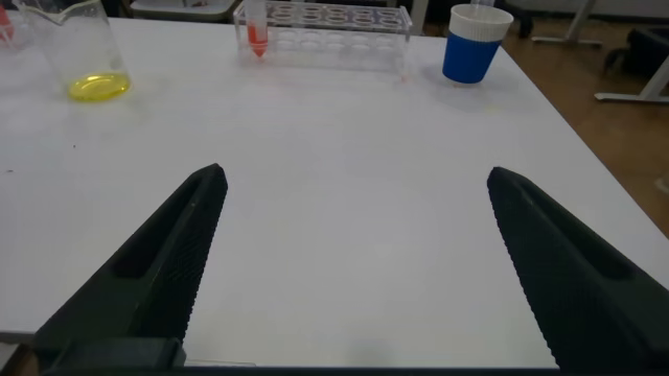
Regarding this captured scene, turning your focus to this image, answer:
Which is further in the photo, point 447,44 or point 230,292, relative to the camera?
point 447,44

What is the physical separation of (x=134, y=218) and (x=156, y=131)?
0.430 feet

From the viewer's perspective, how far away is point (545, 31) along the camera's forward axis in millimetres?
2884

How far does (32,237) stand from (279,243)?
196 mm

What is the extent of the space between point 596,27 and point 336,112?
3.793 m

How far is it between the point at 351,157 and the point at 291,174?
6.9 cm

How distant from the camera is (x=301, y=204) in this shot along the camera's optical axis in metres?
0.308

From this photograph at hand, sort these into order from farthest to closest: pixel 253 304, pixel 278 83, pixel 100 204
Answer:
pixel 278 83
pixel 100 204
pixel 253 304

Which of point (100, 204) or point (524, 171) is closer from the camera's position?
point (100, 204)

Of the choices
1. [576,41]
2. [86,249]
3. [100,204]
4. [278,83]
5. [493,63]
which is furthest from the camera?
[576,41]

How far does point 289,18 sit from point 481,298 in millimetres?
429

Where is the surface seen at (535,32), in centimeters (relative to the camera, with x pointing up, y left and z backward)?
(134.7, -173.1, -285.0)

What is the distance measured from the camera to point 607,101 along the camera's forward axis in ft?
6.606

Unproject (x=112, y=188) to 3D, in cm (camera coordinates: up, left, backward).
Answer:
(0.3, 20.2, -31.0)

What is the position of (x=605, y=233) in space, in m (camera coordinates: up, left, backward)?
(-0.038, -0.246, -0.301)

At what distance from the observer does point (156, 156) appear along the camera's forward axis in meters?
0.346

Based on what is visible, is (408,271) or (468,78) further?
(468,78)

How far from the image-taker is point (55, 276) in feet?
0.803

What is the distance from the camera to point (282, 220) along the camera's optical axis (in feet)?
0.960

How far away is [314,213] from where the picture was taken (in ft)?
0.985

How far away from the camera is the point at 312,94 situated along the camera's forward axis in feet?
1.471

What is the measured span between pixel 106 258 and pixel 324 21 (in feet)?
1.301

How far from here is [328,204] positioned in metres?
0.309
